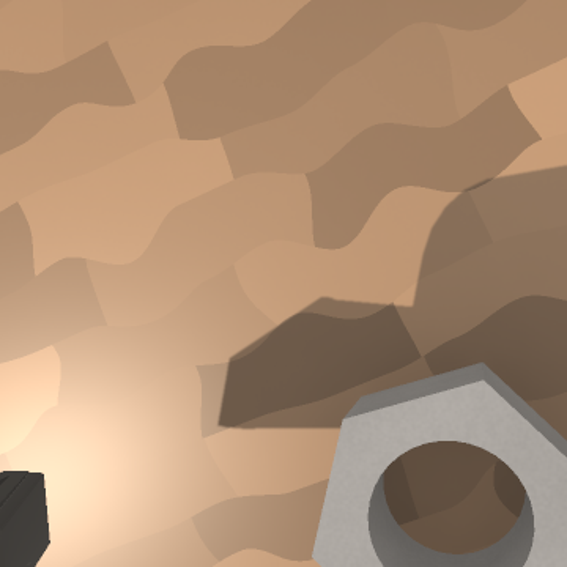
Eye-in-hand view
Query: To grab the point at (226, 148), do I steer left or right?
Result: left
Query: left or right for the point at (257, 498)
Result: left
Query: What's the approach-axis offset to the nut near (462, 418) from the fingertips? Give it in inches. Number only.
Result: 0.3
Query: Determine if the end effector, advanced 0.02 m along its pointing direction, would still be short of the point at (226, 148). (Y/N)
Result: Y
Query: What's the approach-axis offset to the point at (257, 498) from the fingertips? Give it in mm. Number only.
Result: 28
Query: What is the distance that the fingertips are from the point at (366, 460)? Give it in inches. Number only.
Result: 0.5
